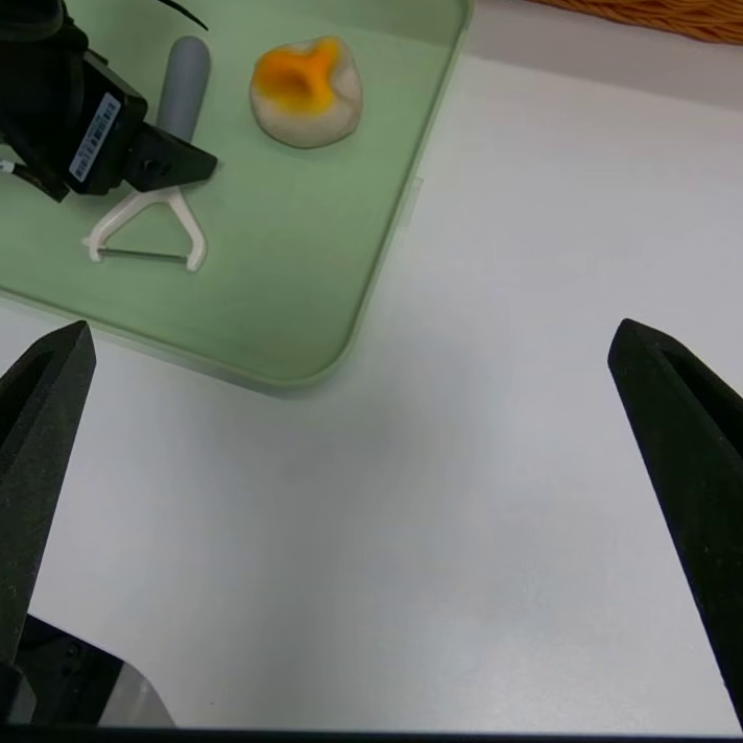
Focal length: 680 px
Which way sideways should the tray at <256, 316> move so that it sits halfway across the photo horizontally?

right

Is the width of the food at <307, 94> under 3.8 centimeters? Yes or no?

no

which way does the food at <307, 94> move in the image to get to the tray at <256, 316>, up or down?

down

